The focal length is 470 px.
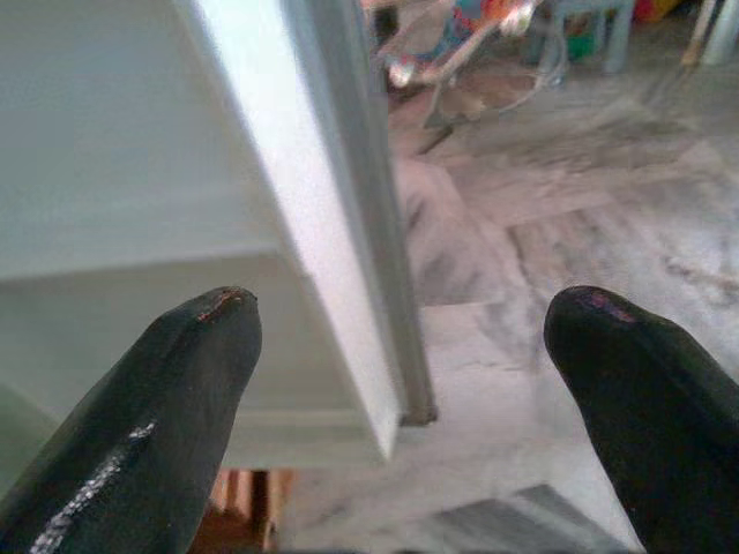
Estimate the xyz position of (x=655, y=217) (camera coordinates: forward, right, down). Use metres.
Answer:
(1.167, 0.702, -0.146)

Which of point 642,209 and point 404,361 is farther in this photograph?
point 642,209

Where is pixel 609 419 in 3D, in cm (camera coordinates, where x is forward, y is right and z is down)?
(8.2, 4.1, 2.5)

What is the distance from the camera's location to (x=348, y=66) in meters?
0.297

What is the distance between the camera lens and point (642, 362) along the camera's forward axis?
0.241 feet

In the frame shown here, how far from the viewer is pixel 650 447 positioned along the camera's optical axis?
7.1 cm

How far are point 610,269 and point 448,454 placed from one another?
0.571 meters

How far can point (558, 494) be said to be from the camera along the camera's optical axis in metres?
0.766

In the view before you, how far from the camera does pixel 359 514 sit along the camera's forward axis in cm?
80.6

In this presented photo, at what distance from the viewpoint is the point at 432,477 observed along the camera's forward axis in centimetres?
82.5

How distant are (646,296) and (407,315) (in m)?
0.776

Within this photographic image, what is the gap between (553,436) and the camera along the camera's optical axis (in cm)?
83.3

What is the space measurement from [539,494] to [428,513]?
0.185 meters

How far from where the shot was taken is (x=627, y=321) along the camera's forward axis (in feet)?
0.255

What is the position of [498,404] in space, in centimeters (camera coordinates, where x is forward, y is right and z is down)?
(89.2, 23.7, 24.4)

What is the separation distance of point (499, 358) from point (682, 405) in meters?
0.931

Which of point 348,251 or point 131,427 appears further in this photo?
point 348,251

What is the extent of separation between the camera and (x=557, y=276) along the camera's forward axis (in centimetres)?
108.1

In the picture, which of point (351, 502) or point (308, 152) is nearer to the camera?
point (308, 152)

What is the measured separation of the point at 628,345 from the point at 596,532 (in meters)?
0.805

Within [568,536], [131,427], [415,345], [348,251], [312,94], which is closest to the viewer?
[131,427]

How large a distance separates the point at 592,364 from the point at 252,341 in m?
0.066

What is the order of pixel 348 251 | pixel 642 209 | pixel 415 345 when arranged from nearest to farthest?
pixel 348 251, pixel 415 345, pixel 642 209
